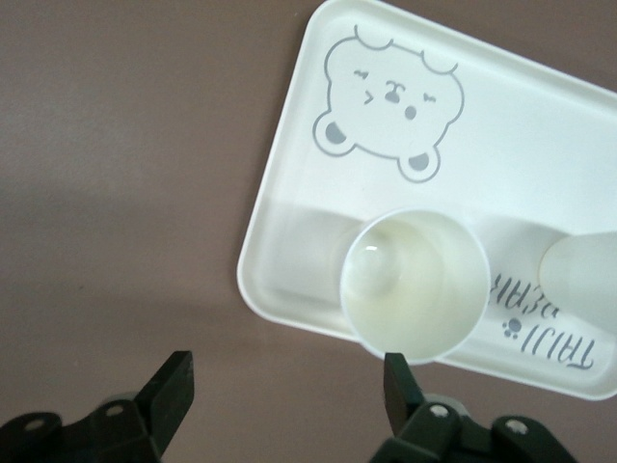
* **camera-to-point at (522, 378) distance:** 272 mm
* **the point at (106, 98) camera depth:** 237 mm
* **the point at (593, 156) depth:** 277 mm
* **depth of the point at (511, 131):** 268 mm
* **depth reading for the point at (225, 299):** 251 mm
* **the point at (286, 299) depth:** 251 mm
